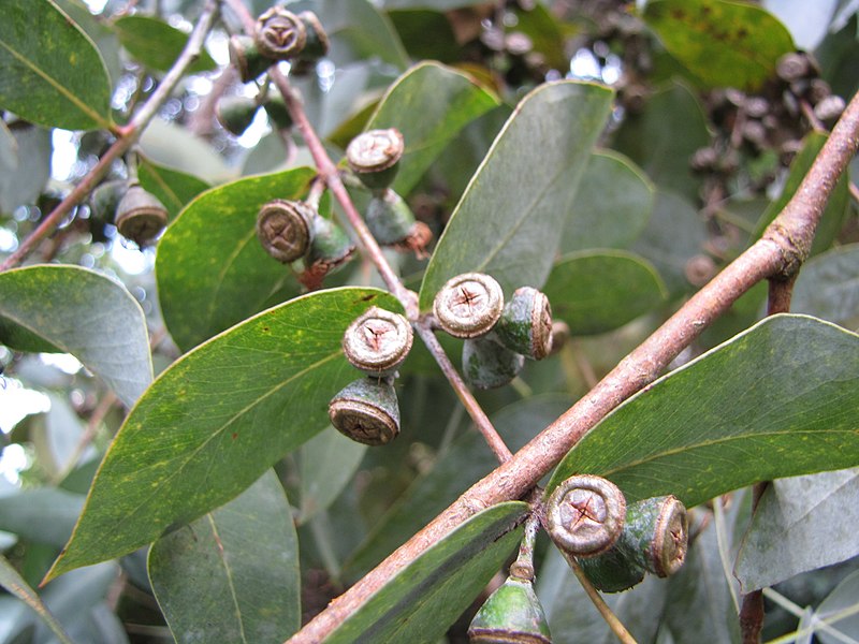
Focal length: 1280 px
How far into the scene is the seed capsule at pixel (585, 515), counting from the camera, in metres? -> About 0.223 m from the camera.
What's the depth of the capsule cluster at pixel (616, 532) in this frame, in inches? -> 8.7 in or so.
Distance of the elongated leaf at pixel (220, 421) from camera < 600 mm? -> yes
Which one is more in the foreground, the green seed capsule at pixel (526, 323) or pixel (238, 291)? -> The green seed capsule at pixel (526, 323).
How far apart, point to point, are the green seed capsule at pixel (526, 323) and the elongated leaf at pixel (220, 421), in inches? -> My estimate is 2.5 in.
